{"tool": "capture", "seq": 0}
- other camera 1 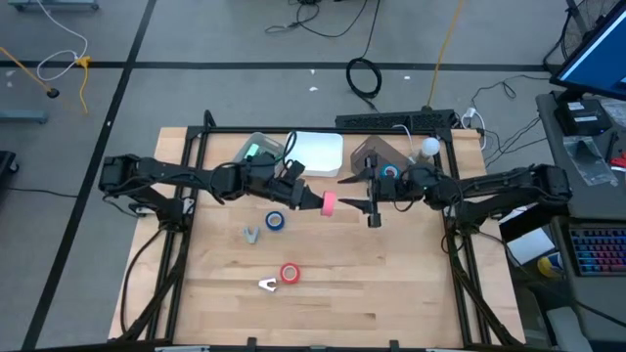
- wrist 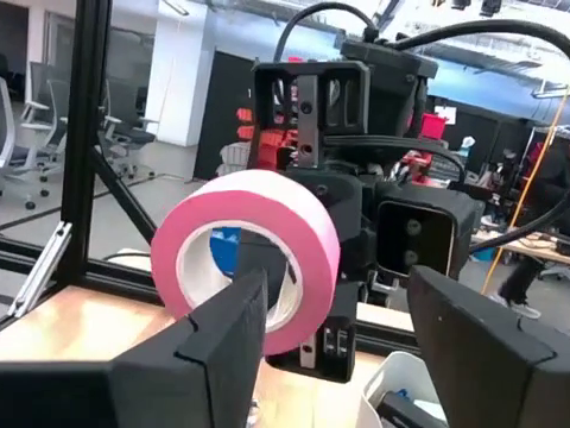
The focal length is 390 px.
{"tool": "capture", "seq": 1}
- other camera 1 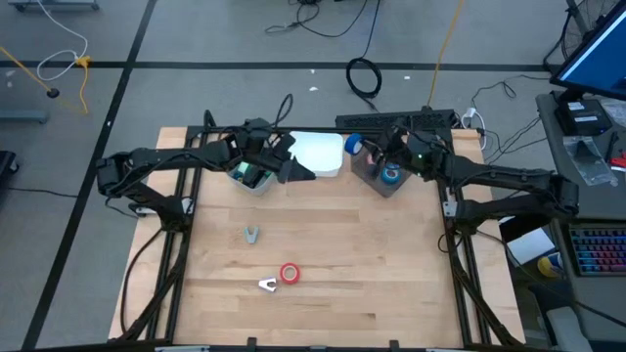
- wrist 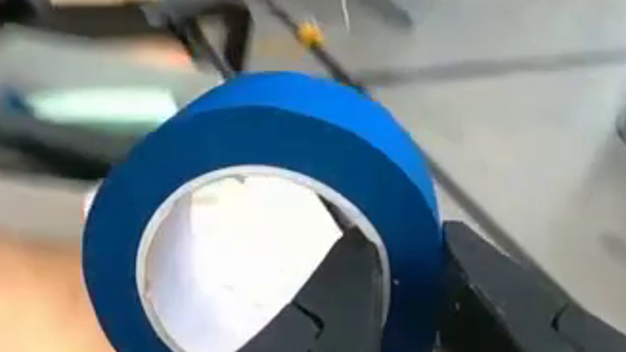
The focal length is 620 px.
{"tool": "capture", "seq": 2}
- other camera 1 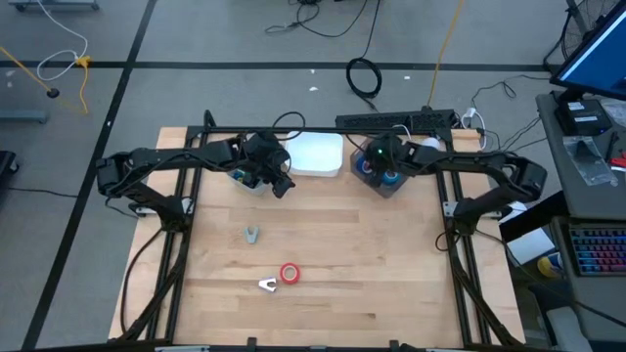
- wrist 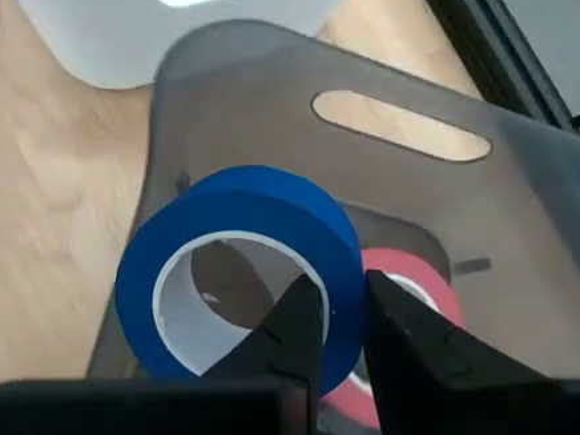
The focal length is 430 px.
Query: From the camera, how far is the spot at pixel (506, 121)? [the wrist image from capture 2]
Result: around 12.3 centimeters
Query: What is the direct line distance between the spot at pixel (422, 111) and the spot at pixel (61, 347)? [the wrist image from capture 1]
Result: around 205.9 centimeters
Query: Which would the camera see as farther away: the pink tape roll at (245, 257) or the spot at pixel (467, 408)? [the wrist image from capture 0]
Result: the pink tape roll at (245, 257)
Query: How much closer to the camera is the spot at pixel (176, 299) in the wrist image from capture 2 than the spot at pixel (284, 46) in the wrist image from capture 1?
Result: 241.3 centimeters
